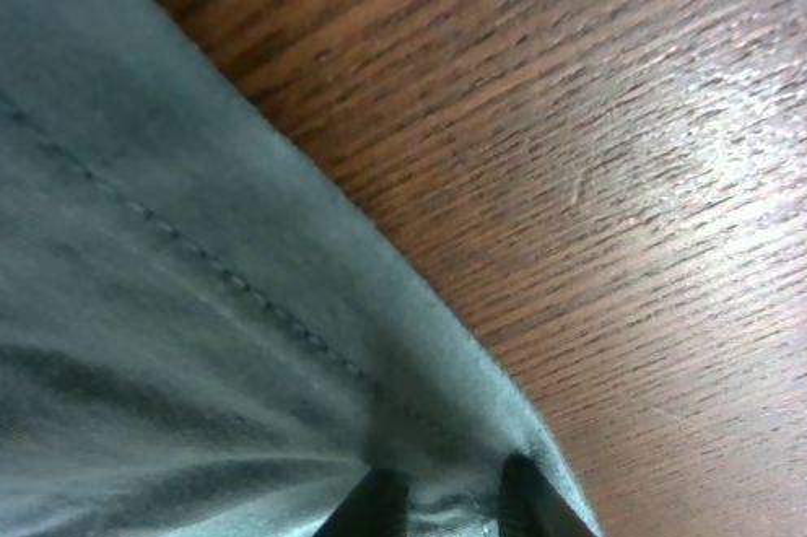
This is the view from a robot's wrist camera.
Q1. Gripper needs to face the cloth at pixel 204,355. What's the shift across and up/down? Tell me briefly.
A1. Jog 35 mm to the left and 32 mm up.

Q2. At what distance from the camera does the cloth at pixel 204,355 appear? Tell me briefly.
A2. Somewhere near 74 mm.

